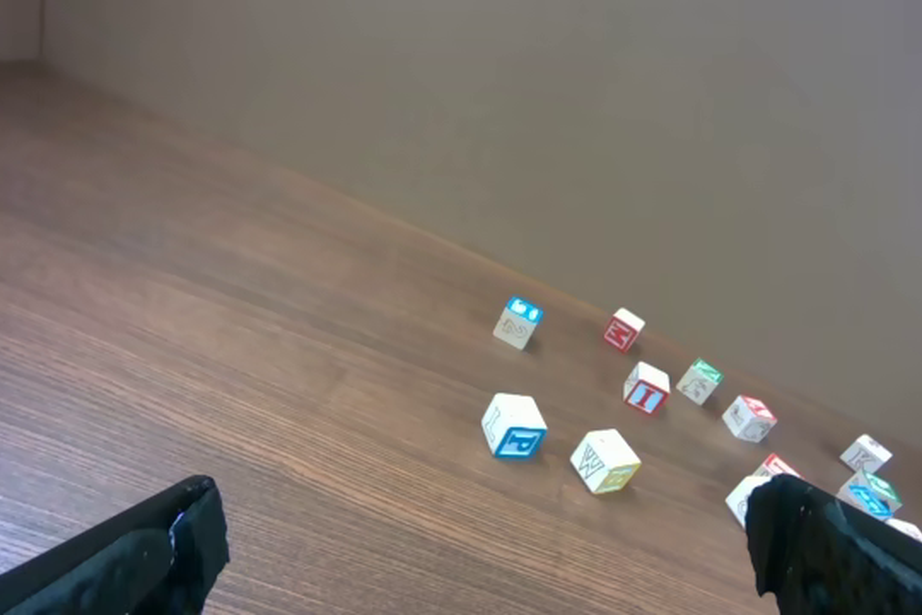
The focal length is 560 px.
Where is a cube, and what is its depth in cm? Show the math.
Location: (603, 458)
Opposite edges: (583, 440), (626, 484)
Apparent size = sqrt((626 - 583)^2 + (484 - 440)^2) = 62 px
True size: about 4.3 cm
Depth = focal length * true size / apparent size = 560 * 4.3 / 62 = 38.8 cm
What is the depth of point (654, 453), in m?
0.444
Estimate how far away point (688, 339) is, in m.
0.651
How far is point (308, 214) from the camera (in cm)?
54.2
